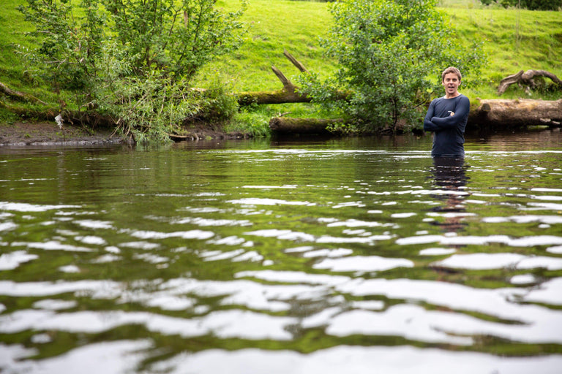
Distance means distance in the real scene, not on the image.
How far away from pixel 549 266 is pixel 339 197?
10.8 feet

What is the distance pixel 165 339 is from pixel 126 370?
30 cm

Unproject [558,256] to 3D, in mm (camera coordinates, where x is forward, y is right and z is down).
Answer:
(3729, 1994, 502)

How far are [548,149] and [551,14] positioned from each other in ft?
175

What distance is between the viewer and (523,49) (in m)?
49.8

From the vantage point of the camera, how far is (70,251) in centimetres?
398

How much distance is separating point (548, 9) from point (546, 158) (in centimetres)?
6375

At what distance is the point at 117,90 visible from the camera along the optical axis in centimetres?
2105

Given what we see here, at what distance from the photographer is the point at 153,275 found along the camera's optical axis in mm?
3312

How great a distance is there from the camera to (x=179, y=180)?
28.5ft

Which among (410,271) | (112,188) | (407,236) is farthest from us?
(112,188)

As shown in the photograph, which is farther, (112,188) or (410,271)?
(112,188)

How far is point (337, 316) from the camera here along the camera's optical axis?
8.81 feet

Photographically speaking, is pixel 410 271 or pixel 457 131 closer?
pixel 410 271

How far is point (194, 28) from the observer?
24812mm

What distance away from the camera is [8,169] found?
35.4ft

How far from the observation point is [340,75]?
86.2ft

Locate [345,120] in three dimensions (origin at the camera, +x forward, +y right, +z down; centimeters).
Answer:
(2745, 342, -354)

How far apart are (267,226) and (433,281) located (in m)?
1.99

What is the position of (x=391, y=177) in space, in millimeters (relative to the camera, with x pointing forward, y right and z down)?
(8820, 1883, -168)

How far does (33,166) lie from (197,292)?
9907 millimetres

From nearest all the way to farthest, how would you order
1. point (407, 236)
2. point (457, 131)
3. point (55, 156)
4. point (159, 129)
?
point (407, 236)
point (457, 131)
point (55, 156)
point (159, 129)

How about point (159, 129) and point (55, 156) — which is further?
point (159, 129)
